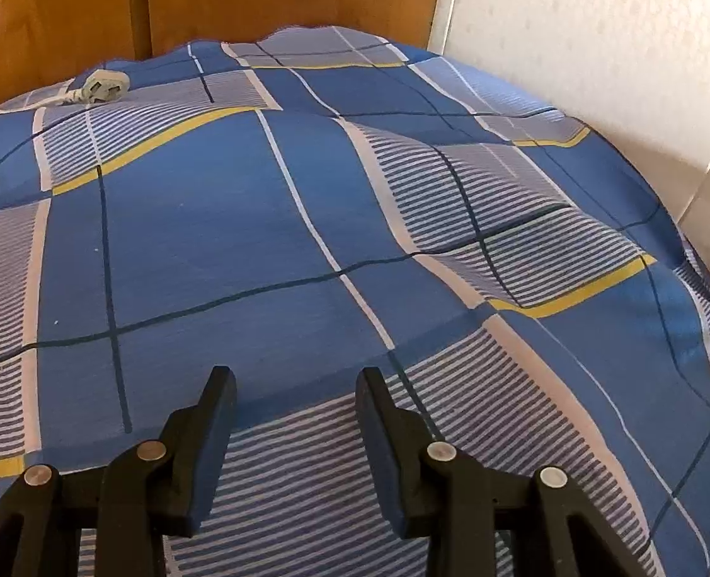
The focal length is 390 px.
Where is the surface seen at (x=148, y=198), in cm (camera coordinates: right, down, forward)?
(-10.3, -4.5, 17.2)

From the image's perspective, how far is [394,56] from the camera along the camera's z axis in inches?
14.30

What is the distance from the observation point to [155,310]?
0.443 ft

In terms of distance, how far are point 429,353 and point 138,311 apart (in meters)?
0.113

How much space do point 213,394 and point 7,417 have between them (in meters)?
0.086

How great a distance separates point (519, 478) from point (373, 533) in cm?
5.1

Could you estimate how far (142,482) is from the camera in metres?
0.059

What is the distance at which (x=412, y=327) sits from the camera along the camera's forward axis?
0.493 ft

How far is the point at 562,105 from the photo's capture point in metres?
0.358

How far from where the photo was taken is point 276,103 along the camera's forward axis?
26.2 cm

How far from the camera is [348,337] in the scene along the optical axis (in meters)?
0.145

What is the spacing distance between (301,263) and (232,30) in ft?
1.138

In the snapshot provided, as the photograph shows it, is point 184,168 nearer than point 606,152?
Yes

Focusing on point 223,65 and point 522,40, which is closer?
point 223,65

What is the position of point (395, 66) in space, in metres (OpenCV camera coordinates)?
(0.049, -0.226, 0.351)

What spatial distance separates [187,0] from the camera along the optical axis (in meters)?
0.293

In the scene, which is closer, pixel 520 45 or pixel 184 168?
pixel 184 168

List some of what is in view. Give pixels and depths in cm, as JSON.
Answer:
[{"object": "blue checked cloth", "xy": [240, 225], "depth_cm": 17.3}, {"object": "plug", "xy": [95, 85], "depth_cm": 21.4}]
